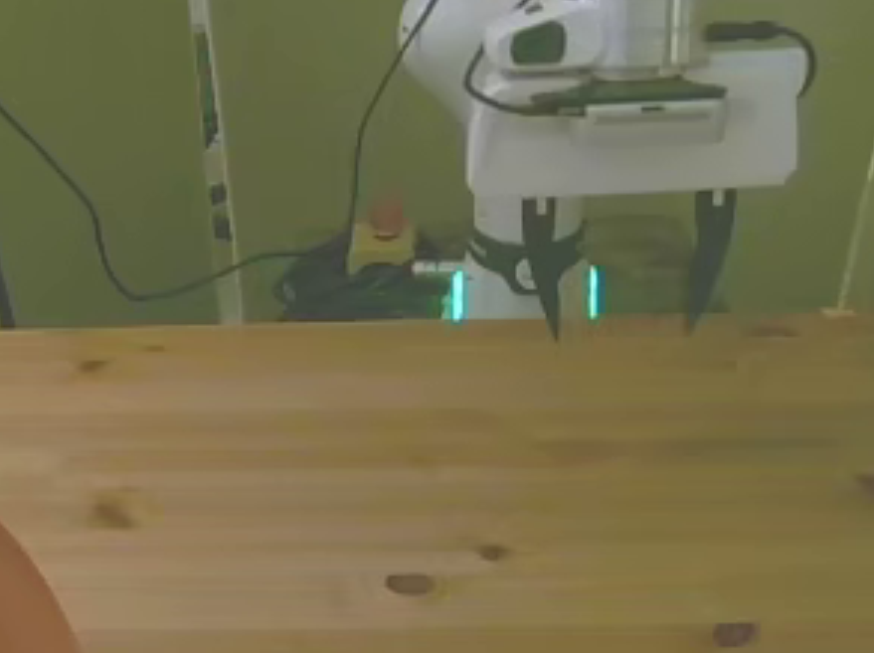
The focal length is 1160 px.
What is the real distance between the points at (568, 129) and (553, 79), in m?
0.035
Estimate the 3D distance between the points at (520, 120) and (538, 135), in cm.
1.4
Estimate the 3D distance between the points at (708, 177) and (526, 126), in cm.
11.4
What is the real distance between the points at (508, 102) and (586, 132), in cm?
5.1
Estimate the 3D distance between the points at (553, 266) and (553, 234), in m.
0.022
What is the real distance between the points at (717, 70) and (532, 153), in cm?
11.4
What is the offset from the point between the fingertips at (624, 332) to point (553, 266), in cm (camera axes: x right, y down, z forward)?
-5.2, -4.0, -2.9
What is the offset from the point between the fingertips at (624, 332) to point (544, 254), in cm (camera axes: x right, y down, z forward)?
-5.8, -4.7, -3.2
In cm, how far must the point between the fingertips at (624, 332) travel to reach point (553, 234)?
8.8
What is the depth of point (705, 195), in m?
0.709
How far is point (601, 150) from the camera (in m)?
0.693
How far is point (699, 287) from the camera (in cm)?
73.5
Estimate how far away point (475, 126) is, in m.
0.687
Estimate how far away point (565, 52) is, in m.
0.654
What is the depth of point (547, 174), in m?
0.701
